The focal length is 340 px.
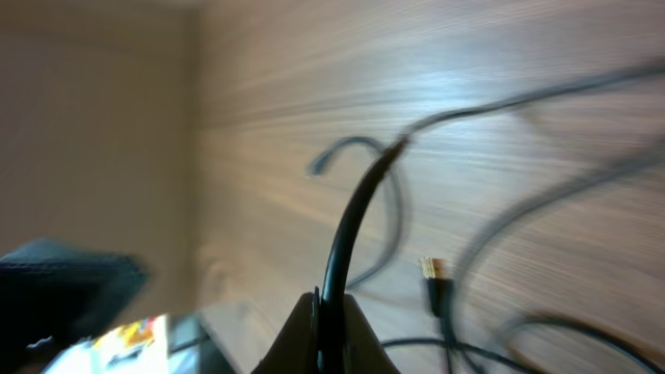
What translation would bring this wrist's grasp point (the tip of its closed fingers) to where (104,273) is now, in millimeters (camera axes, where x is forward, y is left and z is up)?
(64, 107, -7)

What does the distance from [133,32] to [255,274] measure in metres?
0.60

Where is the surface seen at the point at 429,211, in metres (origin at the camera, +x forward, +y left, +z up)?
(0.305, -0.091, -0.023)

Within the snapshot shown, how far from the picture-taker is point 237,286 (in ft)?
2.26

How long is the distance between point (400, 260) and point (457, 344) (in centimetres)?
8.8

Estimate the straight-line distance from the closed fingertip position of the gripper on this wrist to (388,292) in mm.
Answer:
278

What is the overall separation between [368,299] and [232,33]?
519 mm

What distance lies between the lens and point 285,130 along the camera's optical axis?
0.49 metres

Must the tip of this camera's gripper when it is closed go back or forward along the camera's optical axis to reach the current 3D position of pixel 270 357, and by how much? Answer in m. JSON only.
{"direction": "back", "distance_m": 0.035}

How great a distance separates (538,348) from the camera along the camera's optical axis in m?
0.24

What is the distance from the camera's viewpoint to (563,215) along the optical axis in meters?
0.22

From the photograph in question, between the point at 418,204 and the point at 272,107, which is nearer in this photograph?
the point at 418,204

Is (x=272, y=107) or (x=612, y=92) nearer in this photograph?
(x=612, y=92)

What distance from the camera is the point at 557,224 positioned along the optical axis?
22.5 centimetres

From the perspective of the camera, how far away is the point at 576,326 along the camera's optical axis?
221mm

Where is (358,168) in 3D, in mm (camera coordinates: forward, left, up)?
(375, -33, 19)

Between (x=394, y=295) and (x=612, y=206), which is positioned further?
(x=394, y=295)

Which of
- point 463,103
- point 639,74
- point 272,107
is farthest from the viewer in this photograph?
point 272,107

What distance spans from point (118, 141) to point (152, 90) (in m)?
0.14

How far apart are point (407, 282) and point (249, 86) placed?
0.41 m

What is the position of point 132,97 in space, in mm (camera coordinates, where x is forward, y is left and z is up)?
(760, 447, 202)

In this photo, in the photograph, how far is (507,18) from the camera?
240 millimetres

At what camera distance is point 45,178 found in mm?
700

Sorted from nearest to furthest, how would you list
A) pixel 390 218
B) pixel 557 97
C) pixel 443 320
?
pixel 557 97 → pixel 443 320 → pixel 390 218

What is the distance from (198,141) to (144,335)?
187.6 centimetres

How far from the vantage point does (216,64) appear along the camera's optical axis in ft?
2.25

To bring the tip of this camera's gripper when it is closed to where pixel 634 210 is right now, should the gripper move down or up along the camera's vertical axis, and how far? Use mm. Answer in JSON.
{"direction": "up", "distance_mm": 21}
